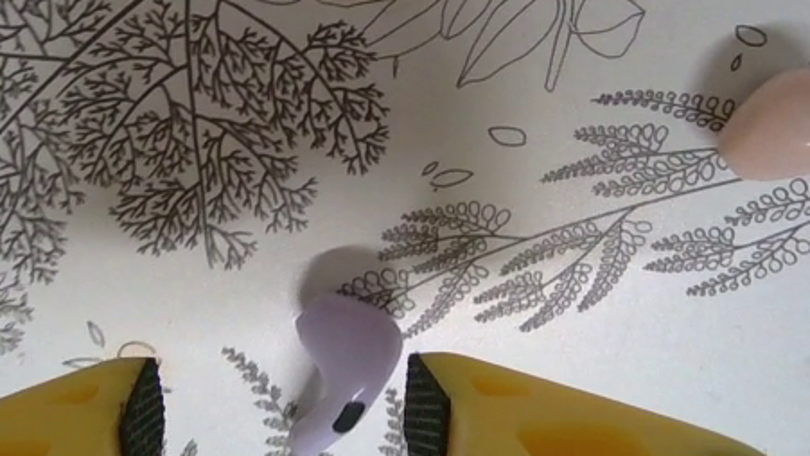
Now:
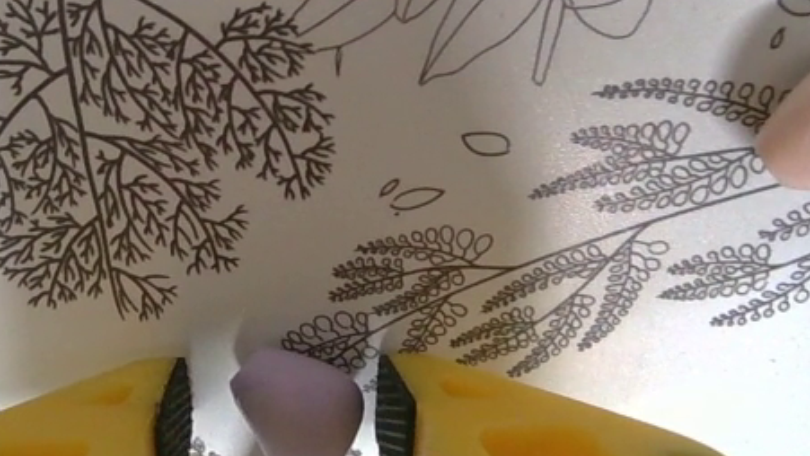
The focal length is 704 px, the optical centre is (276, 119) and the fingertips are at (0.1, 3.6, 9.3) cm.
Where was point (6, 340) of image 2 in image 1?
[116, 281]
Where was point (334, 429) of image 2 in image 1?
[378, 362]
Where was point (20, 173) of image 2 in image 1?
[142, 145]
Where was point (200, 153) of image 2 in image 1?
[284, 134]
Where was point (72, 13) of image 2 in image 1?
[195, 22]
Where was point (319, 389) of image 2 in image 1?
[366, 331]
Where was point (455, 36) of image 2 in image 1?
[486, 51]
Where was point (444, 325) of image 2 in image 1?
[469, 284]
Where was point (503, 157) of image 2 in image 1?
[521, 147]
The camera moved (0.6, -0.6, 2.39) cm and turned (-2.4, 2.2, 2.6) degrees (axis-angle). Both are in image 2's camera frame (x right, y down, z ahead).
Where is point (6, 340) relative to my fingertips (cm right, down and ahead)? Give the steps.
Match in image 1: (116, 281)
Lens distortion: small
With the camera's turn undone = (116, 281) rotated by (2.4, -2.2, -2.6) degrees = (96, 259)
Parallax in x = 96 - 6 = 90 px
Pixels from centre = 96 - 276 = -180 px
Depth = (focal length × move right - pixels from centre × move ahead) / parallax = (704 × 0.6 - (-180) × 2.39) / 90 = (422.4 - (-430.2)) / 90 = 852.6 / 90 = 9.5 cm
Right of the camera = (x - centre x) × depth / focal length = (6 - 276) × 9.5 / 704 = -3.6 cm
Down from the camera = (y - centre y) × depth / focal length = (340 - 119) × 9.5 / 704 = 3.0 cm
Offset = (right, down, depth) - fingertips = (-3.6, 3.0, 9.5) - (0.1, 3.6, 9.3) = (-3.7, -0.6, 0.2) cm
Would the fingertips close on that exact spot? maybe
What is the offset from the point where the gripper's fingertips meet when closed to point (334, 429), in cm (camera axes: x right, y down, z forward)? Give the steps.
Match in image 1: (378, 362)
Lens distortion: small
With the camera's turn undone = (378, 362) rotated by (2.4, -2.2, -2.6) degrees = (359, 324)
Parallax in y = 324 - 429 = -105 px
Pixels from centre = 324 - 119 = 205 px
Depth = (focal length × move down - pixels from centre × move ahead) / parallax = (704 × (-0.6) - 205 × 2.39) / (-105) = (-422.4 - 489.95) / (-105) = -912.35 / (-105) = 8.7 cm
Right of the camera = (x - centre x) × depth / focal length = (334 - 276) × 8.7 / 704 = 0.7 cm
Down from the camera = (y - centre y) × depth / focal length = (429 - 119) × 8.7 / 704 = 3.8 cm
Offset = (right, down, depth) - fingertips = (0.7, 3.8, 8.7) - (0.1, 3.6, 9.3) = (0.6, 0.2, -0.6) cm
Would the fingertips close on that exact spot? yes
